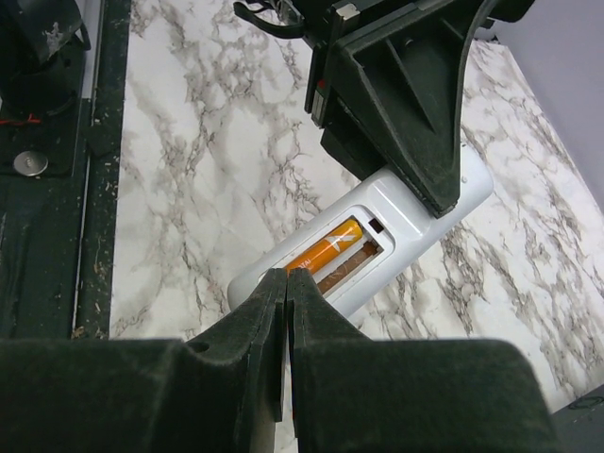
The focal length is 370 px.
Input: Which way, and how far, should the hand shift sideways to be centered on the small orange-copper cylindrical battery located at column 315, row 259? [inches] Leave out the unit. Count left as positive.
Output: -0.4
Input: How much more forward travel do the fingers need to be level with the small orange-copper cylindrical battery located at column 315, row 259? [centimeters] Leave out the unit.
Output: 1.1
